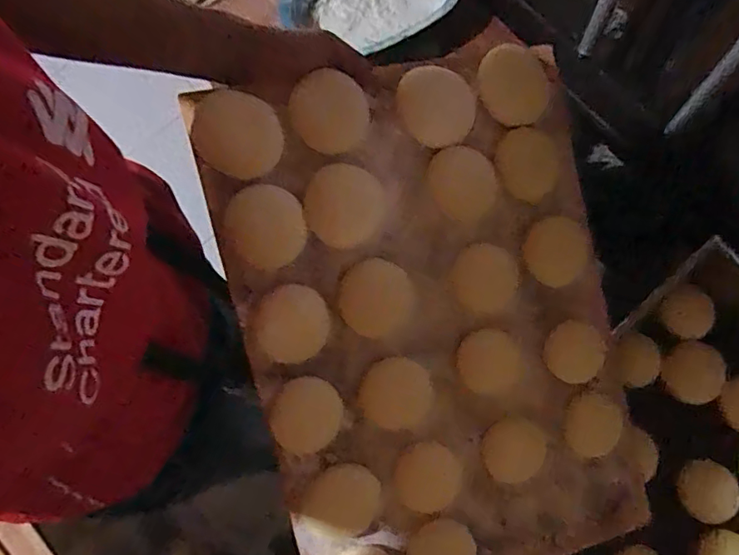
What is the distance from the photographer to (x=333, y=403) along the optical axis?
1.832 ft

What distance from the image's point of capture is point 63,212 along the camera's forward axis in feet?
1.114

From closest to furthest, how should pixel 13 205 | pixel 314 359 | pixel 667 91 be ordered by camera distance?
pixel 13 205 < pixel 314 359 < pixel 667 91

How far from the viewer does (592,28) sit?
75.9 cm

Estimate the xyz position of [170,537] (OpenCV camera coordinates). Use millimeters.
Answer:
(-449, 595, 1188)

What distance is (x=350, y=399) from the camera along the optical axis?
56.3 centimetres

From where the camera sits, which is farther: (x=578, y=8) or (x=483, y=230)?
(x=578, y=8)

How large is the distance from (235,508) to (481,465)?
1.115 m

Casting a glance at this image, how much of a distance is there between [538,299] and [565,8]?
1.901ft

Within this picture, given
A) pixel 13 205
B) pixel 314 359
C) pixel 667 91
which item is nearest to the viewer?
pixel 13 205

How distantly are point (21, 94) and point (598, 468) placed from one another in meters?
0.648

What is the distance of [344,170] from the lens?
1.872 feet

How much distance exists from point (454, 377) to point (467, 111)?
0.298 meters

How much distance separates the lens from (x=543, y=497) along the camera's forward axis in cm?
58.7

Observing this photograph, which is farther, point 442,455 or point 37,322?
point 442,455

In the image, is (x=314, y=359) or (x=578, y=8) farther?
(x=578, y=8)

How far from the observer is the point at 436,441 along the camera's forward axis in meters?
0.572

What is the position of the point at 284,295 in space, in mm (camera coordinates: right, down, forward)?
(-87, 21, 554)

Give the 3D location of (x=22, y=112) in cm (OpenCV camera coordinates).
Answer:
(-19.5, -9.2, 32.4)

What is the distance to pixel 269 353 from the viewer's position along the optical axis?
55.3 centimetres

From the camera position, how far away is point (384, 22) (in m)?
1.056

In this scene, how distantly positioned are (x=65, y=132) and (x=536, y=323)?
482 mm

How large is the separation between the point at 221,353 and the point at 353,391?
271mm
